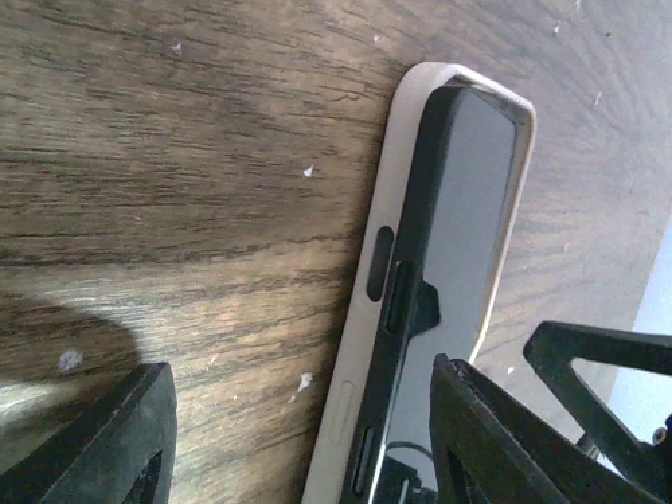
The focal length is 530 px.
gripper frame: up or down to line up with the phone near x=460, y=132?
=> up
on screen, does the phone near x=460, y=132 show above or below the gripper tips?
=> above
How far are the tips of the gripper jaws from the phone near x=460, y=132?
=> ~67 millimeters
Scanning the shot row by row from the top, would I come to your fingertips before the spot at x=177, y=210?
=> no
